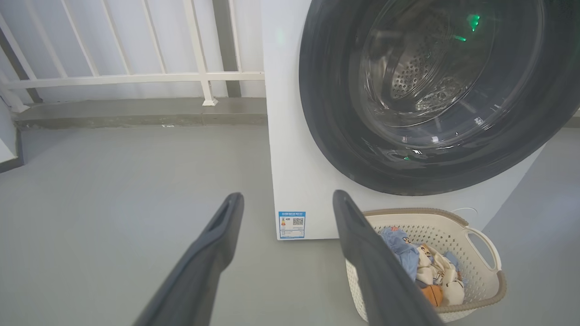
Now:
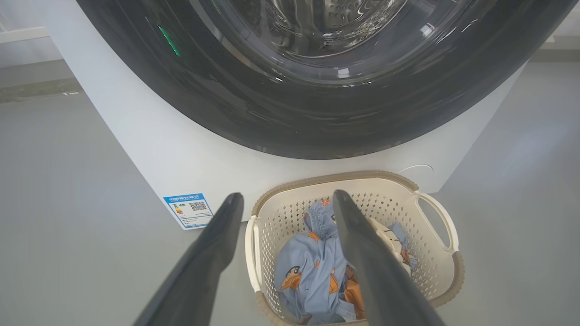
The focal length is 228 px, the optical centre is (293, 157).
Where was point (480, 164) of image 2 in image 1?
[510, 215]
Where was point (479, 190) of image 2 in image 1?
[511, 236]
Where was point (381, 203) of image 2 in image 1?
[435, 235]
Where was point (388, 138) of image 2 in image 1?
[451, 185]
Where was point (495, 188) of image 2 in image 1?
[524, 236]
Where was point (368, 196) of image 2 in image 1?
[425, 229]
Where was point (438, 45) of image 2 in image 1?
[485, 132]
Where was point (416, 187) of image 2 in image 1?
[466, 223]
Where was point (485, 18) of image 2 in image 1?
[515, 118]
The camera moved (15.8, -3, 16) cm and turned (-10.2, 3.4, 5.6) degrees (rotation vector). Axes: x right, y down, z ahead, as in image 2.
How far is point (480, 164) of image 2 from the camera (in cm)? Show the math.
Same point in image 1: (510, 215)
Lens distortion: too large to triangulate
Depth ≈ 58.9 cm
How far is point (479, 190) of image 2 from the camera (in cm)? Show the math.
Same point in image 1: (511, 236)
Lens distortion: too large to triangulate
Depth ≈ 53.2 cm
